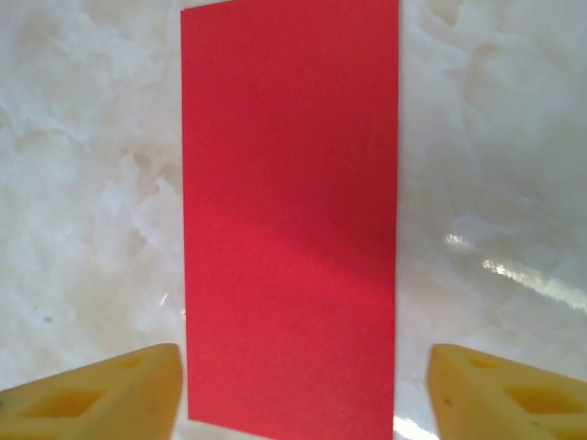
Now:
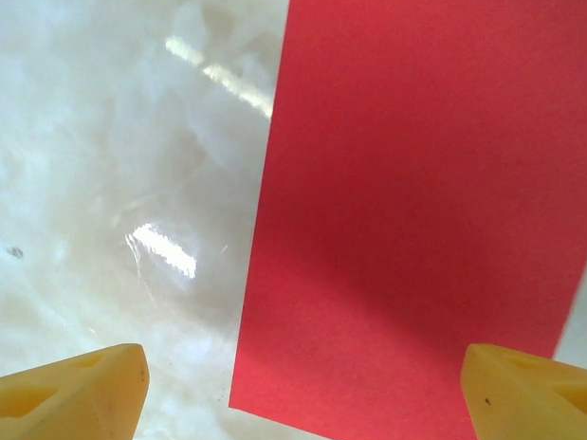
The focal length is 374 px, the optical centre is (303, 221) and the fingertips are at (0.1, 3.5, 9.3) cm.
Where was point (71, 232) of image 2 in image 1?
[78, 302]
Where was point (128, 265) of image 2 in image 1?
[111, 319]
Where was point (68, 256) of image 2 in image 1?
[77, 318]
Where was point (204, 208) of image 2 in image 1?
[149, 274]
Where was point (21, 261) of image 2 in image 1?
[51, 325]
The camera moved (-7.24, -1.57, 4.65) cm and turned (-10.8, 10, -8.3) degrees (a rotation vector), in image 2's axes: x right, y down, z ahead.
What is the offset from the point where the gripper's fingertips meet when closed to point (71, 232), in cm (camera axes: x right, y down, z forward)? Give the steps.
Same point in image 1: (78, 302)
Lens distortion: small
Corrected for the turn = (78, 302) rotated by (10.8, -10, 8.3) degrees = (-23, 194)
Parallax in x = -23 − 71 = -94 px
Pixels from centre = -23 − 303 = -326 px
Depth = (focal length × move right − pixels from centre × move ahead) / parallax = (374 × (-7.24) − (-326) × 4.65) / (-94) = (-2707.76 − (-1515.9)) / (-94) = -1191.86 / (-94) = 12.7 cm
Right of the camera = (x − centre x) × depth / focal length = (71 − 303) × 12.7 / 374 = -7.9 cm
Down from the camera = (y − centre y) × depth / focal length = (232 − 221) × 12.7 / 374 = 0.4 cm
From the fingertips = (right, down, depth) − fingertips = (-7.9, 0.4, 12.7) − (0.1, 3.5, 9.3) = (-8.0, -3.1, 3.4) cm
Is that point where the fingertips would close? no
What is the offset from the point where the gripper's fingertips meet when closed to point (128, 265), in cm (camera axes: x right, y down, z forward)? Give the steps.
Same point in image 1: (111, 319)
Lens distortion: small
Corrected for the turn = (111, 319) rotated by (10.8, -10, 8.3) degrees = (17, 218)
Parallax in x = 17 − 128 = -111 px
Pixels from centre = 17 − 303 = -286 px
Depth = (focal length × move right − pixels from centre × move ahead) / parallax = (374 × (-7.24) − (-286) × 4.65) / (-111) = (-2707.76 − (-1329.9)) / (-111) = -1377.86 / (-111) = 12.4 cm
Right of the camera = (x − centre x) × depth / focal length = (128 − 303) × 12.4 / 374 = -5.8 cm
Down from the camera = (y − centre y) × depth / focal length = (265 − 221) × 12.4 / 374 = 1.5 cm
From the fingertips = (right, down, depth) − fingertips = (-5.8, 1.5, 12.4) − (0.1, 3.5, 9.3) = (-5.9, -2.0, 3.1) cm
Is that point where the fingertips would close? no
